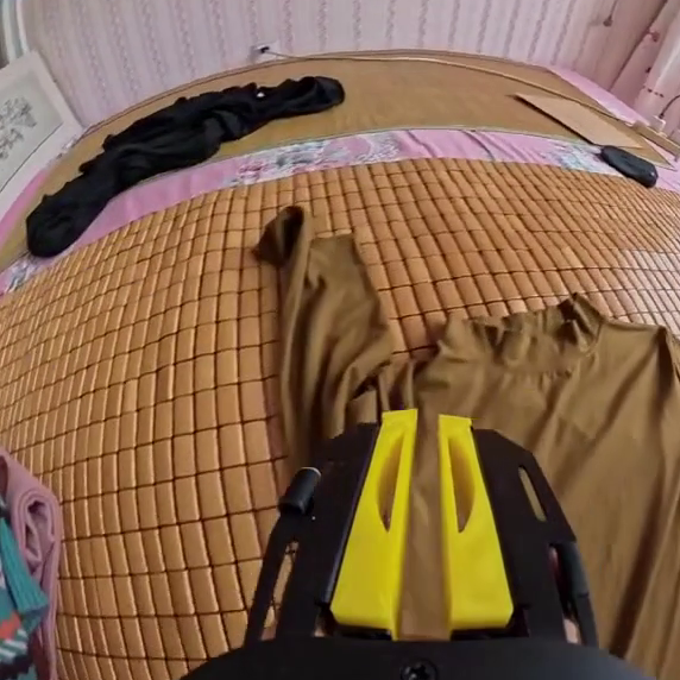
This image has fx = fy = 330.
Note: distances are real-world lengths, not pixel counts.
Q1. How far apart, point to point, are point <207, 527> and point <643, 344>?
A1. Taking depth into account, point <207, 527> and point <643, 344> are 0.506 metres apart.

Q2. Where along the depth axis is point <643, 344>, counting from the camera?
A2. From the viewpoint of this photo, point <643, 344> is 0.290 metres away.

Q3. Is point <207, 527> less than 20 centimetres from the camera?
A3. nope

